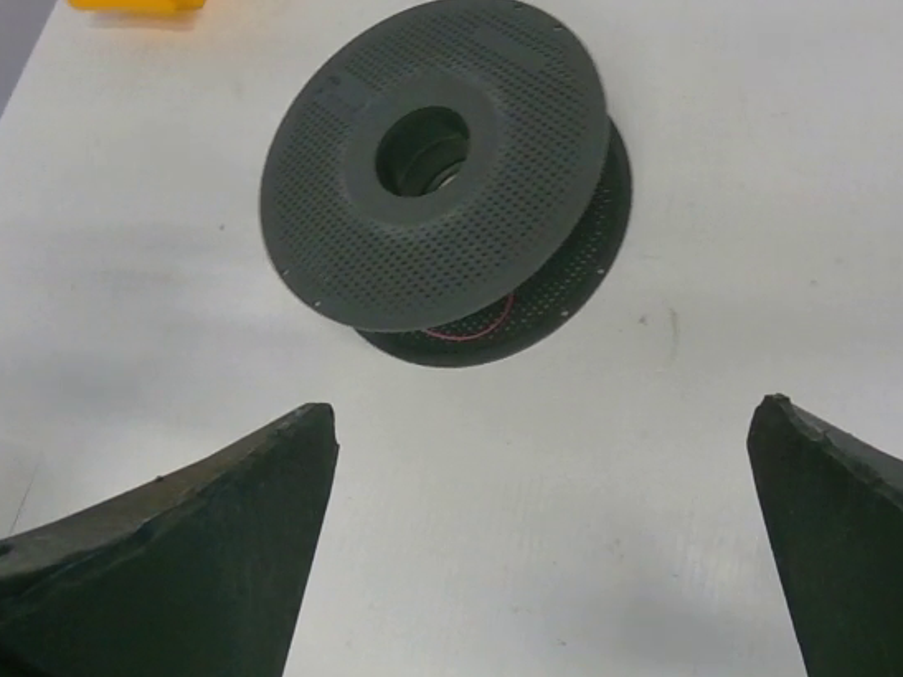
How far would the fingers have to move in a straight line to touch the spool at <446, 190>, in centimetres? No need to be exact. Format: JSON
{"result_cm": 23}
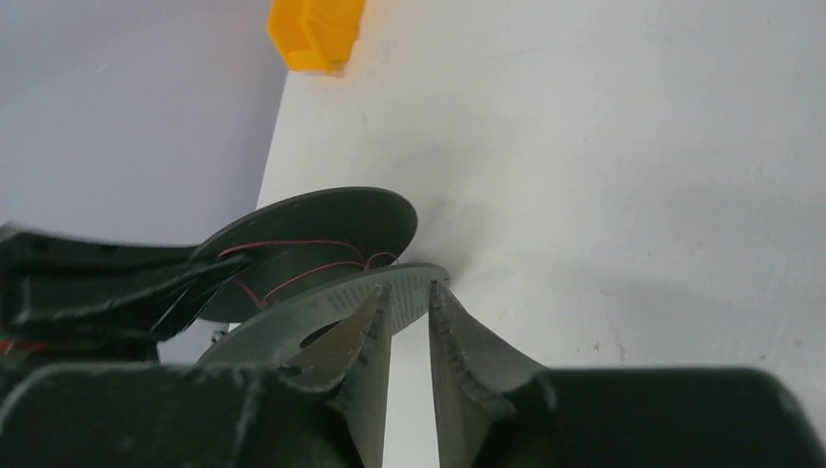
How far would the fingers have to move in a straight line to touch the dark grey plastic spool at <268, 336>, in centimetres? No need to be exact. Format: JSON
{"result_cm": 14}
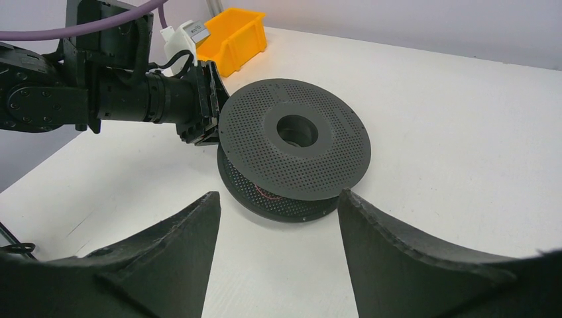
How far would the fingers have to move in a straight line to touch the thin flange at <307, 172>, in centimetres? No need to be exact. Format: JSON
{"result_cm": 19}
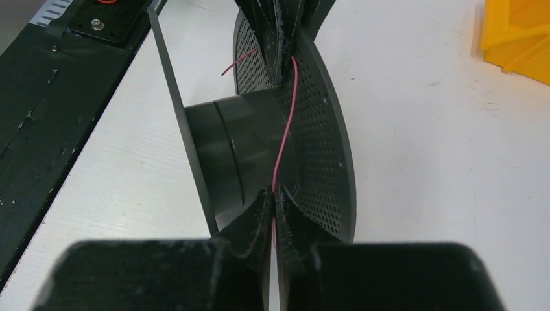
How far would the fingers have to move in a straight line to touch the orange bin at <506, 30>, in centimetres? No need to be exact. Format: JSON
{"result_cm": 44}
